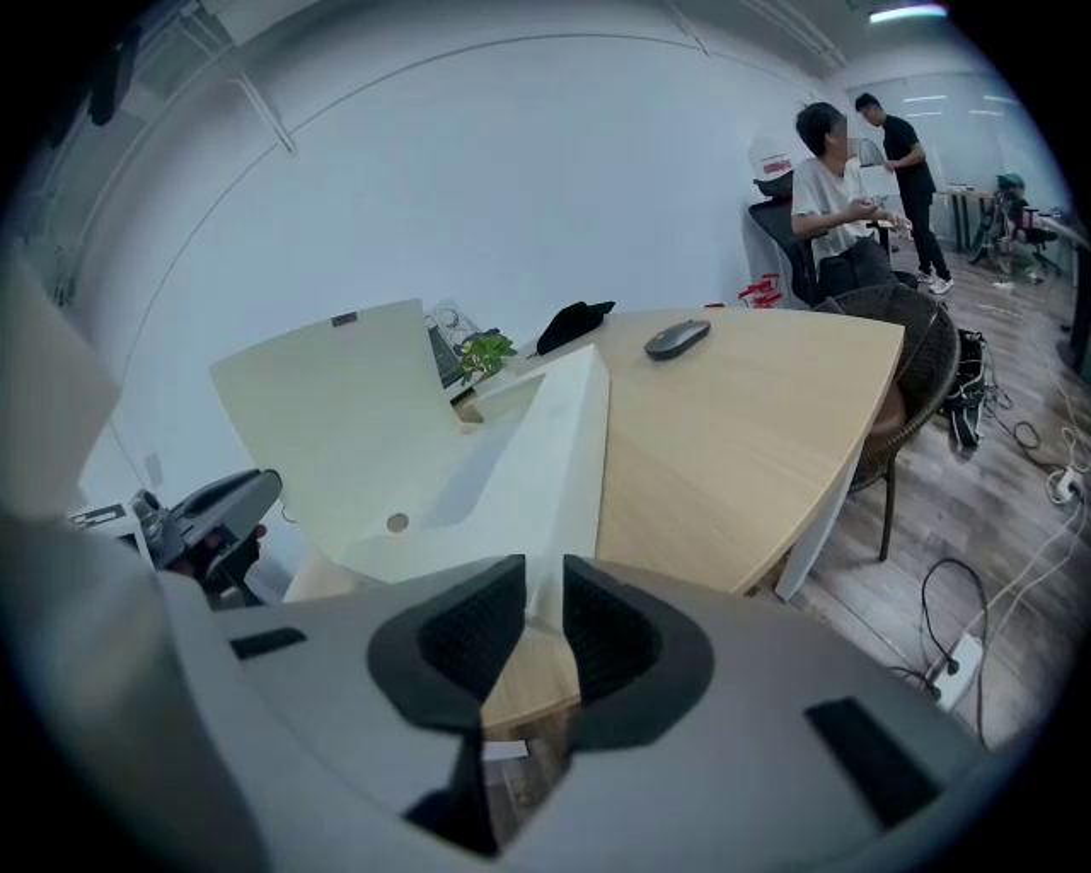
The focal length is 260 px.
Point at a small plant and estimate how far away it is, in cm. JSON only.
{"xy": [483, 353], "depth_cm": 43.5}
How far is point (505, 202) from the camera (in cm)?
76.9
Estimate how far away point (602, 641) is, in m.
0.074
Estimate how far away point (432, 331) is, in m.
0.654
